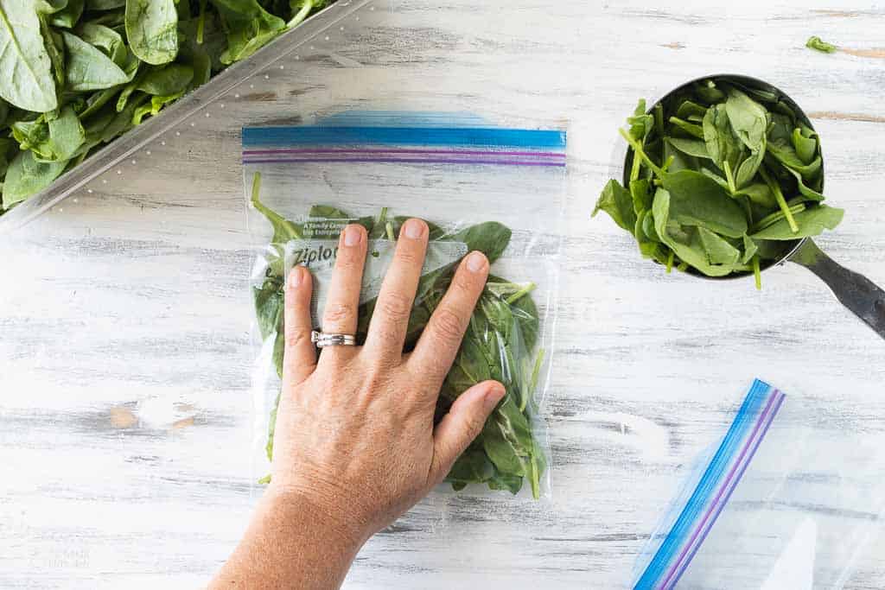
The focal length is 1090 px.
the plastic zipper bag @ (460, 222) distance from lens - 59.7 centimetres
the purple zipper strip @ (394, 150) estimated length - 17.7 centimetres
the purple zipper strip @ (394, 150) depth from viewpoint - 59.8 centimetres
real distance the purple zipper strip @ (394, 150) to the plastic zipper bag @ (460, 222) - 5.4 centimetres
